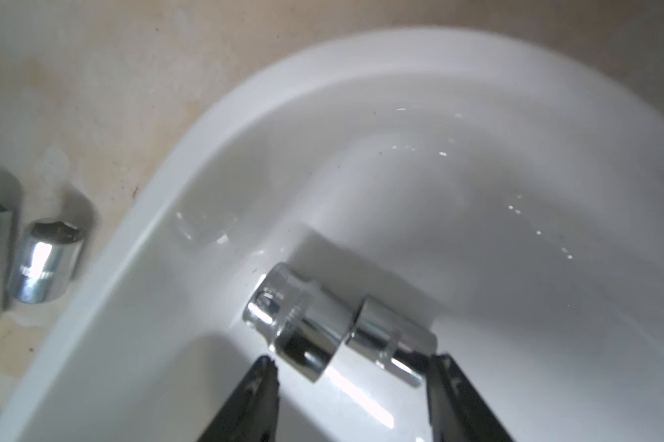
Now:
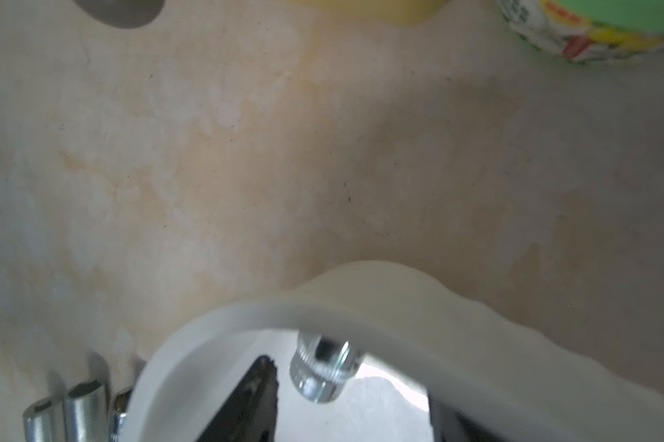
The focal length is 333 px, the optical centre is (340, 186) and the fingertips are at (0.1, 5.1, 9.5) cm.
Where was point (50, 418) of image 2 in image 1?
out of view
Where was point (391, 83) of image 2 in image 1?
out of view
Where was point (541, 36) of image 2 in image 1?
out of view
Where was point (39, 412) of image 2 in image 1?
out of view
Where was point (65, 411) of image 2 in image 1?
out of view
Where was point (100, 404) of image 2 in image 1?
[3, 232]
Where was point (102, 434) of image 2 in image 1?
out of view
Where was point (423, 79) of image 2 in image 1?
out of view
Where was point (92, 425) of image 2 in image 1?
out of view
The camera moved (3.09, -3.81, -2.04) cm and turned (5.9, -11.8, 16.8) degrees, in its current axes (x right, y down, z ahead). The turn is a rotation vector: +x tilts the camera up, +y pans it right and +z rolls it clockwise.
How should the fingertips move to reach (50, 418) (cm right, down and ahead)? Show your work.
In image 1: out of view, so can't triangulate
Depth by eye ≈ 16.9 cm
Right of the camera ≈ -14.9 cm
Down from the camera ≈ 11.1 cm
From the fingertips = (right, down, depth) - fingertips = (-14.9, 11.1, 16.9) - (0.1, 5.1, 9.5) = (-15.0, 6.0, 7.4) cm
Would the fingertips close on that exact spot? no
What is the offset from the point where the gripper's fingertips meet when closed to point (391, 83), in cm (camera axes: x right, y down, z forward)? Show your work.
In image 1: out of view, so can't triangulate
Depth by eye ≈ 11.3 cm
Right of the camera ≈ 1.7 cm
Down from the camera ≈ -3.2 cm
From the fingertips = (right, down, depth) - fingertips = (1.7, -3.2, 11.3) - (0.1, 5.1, 9.5) = (1.6, -8.3, 1.8) cm
Would the fingertips close on that exact spot? no
